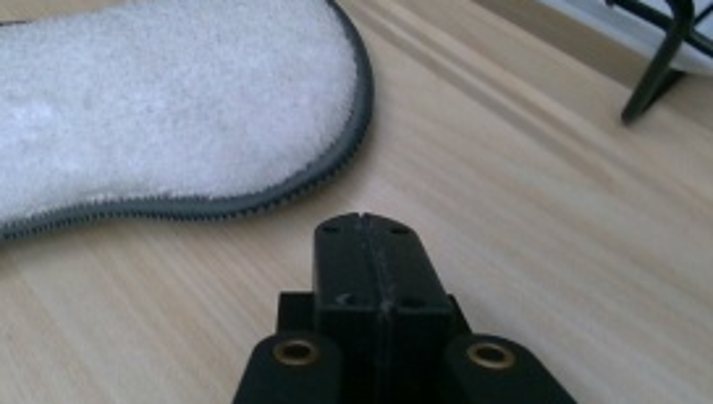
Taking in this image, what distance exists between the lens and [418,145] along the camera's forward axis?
16.9cm

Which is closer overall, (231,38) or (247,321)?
(247,321)

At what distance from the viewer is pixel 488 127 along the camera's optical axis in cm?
17.1

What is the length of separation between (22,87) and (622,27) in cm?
16.8

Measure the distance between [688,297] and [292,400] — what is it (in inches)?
4.69

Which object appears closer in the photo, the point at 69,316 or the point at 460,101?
the point at 69,316

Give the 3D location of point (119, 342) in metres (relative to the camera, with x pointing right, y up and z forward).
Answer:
(-0.062, -0.036, 0.142)

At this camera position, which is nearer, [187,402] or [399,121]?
[187,402]

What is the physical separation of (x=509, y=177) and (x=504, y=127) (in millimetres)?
17

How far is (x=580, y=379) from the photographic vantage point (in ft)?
0.440

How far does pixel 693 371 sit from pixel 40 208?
6.59 inches

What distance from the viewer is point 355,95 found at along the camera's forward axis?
16.7 cm

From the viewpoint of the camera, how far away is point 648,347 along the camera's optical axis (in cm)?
13.7

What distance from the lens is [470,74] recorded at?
7.16 inches

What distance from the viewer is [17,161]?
0.151m

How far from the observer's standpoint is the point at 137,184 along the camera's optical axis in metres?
0.151

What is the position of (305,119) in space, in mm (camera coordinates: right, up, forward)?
(-14, 23, 158)

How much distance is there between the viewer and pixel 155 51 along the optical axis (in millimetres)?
171

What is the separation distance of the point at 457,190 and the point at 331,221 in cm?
6.4

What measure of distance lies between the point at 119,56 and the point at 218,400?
108 mm

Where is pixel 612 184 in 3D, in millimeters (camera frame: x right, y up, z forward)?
(68, 4, 160)
